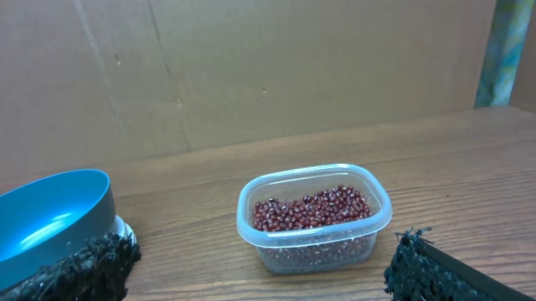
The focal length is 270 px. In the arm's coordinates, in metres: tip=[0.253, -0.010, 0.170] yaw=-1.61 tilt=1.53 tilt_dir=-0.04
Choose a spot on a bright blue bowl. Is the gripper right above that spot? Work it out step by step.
Bright blue bowl: pixel (56, 210)
Going straight down, the gripper lands: below the picture
Gap right in the picture ≈ -0.315 m
Gap up in the picture ≈ 0.226 m
Picture right, in the arm's axes = (cos(yaw), sin(yaw)) = (cos(-1.61), sin(-1.61)) = (-0.039, -0.999)
Picture up, in the arm's axes = (-sin(yaw), cos(yaw)) = (0.999, -0.039)
Move = gap right × picture right + gap up × picture up = -0.315 × (-0.039, -0.999) + 0.226 × (0.999, -0.039) = (0.238, 0.306) m
Target = tip + move = (0.253, -0.010) + (0.238, 0.306) = (0.491, 0.296) m
Distance to move = √(0.238² + 0.306²) = 0.388 m
Lined up (within 0.02 m)? 0.388 ≥ 0.02, so no
